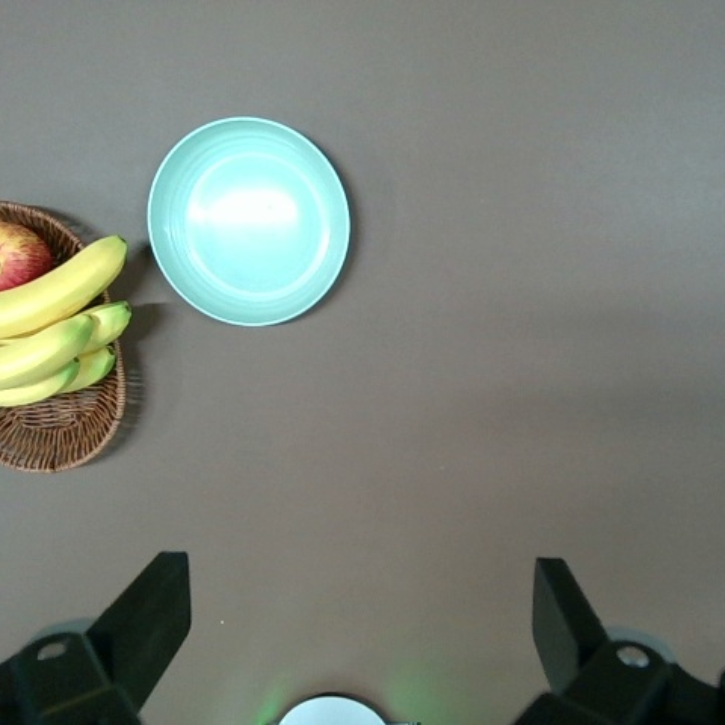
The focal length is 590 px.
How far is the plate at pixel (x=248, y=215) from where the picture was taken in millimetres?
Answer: 584
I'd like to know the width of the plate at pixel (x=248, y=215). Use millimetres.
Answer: 197
